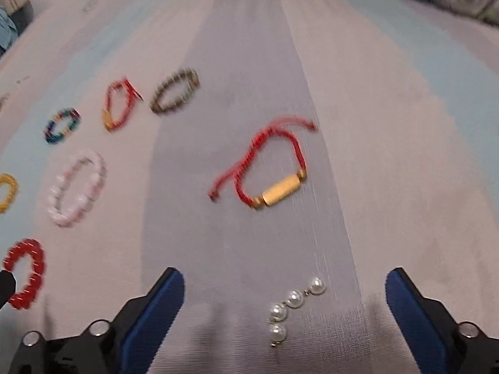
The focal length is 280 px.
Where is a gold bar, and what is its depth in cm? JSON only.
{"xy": [289, 184], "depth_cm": 19.5}
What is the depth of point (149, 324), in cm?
7.5
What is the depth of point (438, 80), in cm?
28.0
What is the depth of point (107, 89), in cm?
28.5
